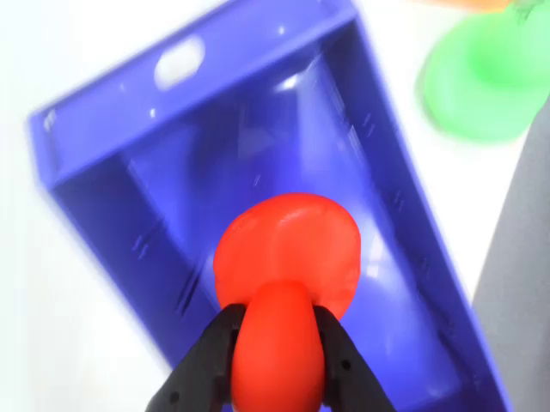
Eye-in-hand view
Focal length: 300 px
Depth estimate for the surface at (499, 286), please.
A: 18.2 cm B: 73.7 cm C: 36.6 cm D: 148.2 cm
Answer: A
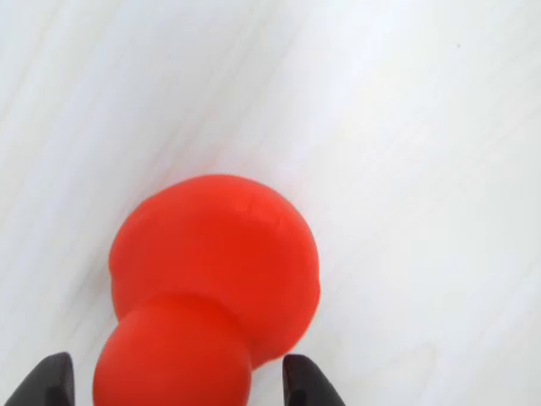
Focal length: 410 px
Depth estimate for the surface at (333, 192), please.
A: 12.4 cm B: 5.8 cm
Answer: A
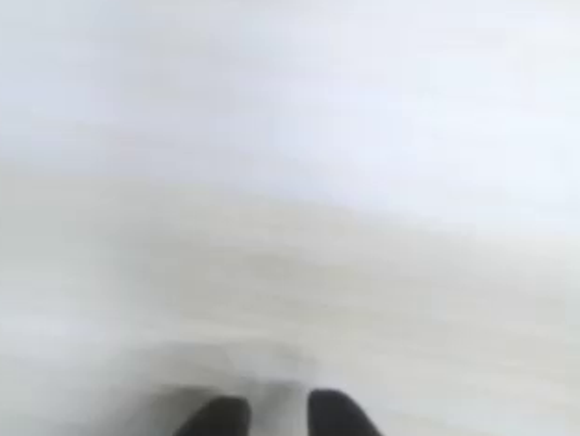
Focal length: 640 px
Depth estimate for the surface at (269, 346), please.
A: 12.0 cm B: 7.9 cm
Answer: A
